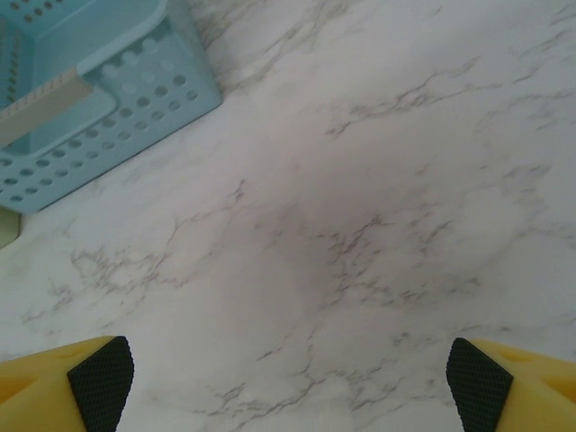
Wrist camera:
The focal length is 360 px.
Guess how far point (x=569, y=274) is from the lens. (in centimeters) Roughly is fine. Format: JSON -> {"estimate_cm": 15}
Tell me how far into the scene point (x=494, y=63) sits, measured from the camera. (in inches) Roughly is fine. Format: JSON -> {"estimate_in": 8}
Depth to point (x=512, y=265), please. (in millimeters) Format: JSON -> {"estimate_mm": 161}
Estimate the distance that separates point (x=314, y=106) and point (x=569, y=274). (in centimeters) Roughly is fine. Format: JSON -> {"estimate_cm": 17}
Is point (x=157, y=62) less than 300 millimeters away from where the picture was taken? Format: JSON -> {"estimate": true}
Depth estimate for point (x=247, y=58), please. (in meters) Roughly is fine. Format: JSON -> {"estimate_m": 0.28}
